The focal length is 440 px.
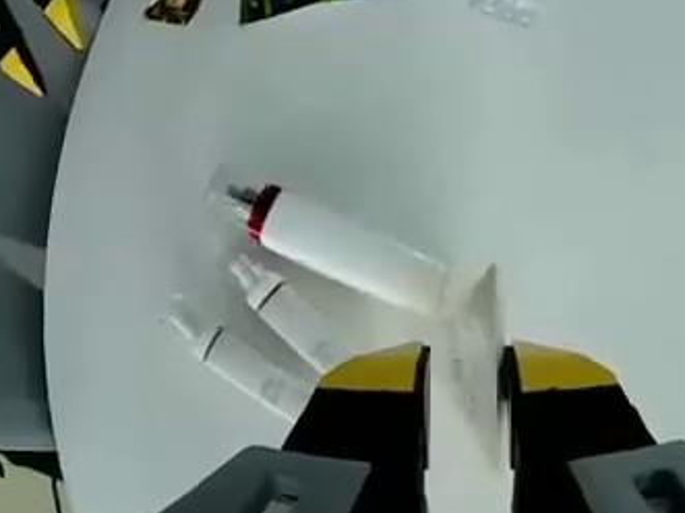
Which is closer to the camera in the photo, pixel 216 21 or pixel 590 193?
pixel 590 193

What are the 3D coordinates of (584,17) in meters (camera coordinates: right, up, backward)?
(0.216, 0.216, -0.311)

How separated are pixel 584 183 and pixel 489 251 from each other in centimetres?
9.3

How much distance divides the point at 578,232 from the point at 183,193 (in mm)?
302

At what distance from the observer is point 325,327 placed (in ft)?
0.961

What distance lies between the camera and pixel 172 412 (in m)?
0.304

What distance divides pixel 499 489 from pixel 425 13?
38.5 cm

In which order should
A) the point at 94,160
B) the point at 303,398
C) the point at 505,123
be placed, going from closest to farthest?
the point at 303,398, the point at 505,123, the point at 94,160

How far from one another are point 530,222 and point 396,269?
0.341ft

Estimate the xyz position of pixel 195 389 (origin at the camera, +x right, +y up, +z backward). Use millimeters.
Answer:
(-113, -102, -305)

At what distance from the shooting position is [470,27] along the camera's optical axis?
12.68 inches

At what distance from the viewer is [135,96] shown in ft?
1.157

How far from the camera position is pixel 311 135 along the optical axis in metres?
0.323

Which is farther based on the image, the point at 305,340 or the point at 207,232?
the point at 207,232

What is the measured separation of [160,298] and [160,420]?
0.095 m

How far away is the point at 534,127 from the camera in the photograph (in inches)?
11.88

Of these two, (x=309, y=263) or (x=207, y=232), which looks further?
(x=207, y=232)

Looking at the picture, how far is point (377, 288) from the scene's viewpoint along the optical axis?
284 millimetres

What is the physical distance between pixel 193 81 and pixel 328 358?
9.86 inches

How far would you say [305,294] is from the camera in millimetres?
305

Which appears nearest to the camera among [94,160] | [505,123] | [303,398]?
[303,398]

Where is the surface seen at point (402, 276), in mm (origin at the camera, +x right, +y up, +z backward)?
(38, -13, -282)

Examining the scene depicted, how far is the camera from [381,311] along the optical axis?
29.7cm
